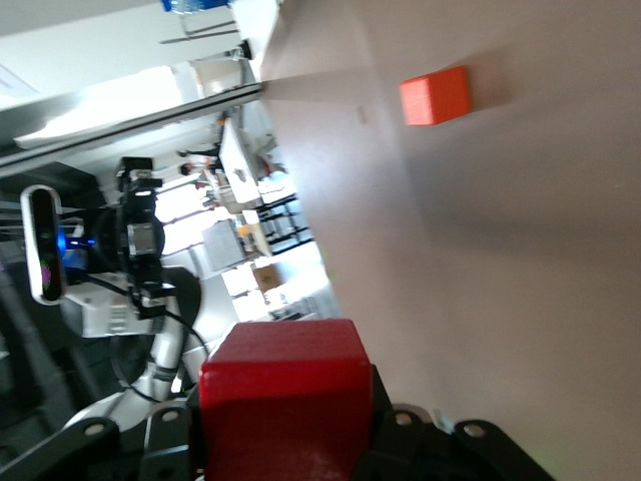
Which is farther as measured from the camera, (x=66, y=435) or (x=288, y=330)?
(x=288, y=330)

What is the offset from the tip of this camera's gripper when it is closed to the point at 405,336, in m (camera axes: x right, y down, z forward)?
(0.191, 0.147, 0.685)

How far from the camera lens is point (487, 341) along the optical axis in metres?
0.549

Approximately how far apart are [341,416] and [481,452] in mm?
40

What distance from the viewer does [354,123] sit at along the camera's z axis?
2.236ft

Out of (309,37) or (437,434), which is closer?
(437,434)

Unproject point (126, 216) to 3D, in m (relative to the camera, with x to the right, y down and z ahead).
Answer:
(-0.203, -0.026, 0.399)

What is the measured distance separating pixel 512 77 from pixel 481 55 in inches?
1.66

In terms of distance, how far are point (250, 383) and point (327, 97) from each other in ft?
2.321

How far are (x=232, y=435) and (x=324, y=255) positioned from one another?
115.0 cm

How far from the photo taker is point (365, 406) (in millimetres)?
117

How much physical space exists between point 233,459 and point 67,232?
0.390 metres

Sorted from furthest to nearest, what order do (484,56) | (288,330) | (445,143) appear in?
(445,143) > (484,56) > (288,330)

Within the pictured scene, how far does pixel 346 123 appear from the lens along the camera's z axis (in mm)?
713

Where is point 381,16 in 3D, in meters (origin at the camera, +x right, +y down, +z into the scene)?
(0.073, -0.285, 0.487)

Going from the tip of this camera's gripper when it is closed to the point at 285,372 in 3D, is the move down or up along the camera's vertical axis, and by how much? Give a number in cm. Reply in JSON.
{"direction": "up", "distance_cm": 2.1}

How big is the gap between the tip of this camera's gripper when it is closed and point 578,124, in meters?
0.297

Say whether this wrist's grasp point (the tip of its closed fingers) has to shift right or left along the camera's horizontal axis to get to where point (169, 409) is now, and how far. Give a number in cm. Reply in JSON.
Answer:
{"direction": "left", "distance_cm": 3.7}

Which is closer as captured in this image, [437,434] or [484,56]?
[437,434]

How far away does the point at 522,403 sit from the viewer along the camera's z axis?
0.526 meters

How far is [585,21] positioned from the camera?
0.889ft

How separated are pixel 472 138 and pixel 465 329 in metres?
0.307

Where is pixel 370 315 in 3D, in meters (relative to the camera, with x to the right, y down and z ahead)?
(0.125, 0.195, 1.034)

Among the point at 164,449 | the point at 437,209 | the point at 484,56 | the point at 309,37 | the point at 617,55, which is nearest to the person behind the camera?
the point at 164,449

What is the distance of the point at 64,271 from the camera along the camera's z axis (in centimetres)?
39.9

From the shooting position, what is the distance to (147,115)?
115.2 centimetres

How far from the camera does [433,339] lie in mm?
720
